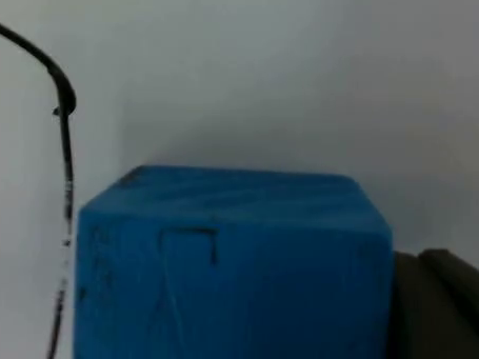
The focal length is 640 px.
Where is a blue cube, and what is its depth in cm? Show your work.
Position in the image: (234, 263)
Endpoints: (76, 262), (393, 262)
Span in pixels = 393 − 76 = 317 px
Real span ≈ 4.9 cm
Depth = focal length × real span ÷ span in pixels = 640 × 4.9 ÷ 317 = 9.9 cm
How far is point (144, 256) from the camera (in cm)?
10.2
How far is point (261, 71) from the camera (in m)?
0.147
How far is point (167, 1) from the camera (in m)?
0.150
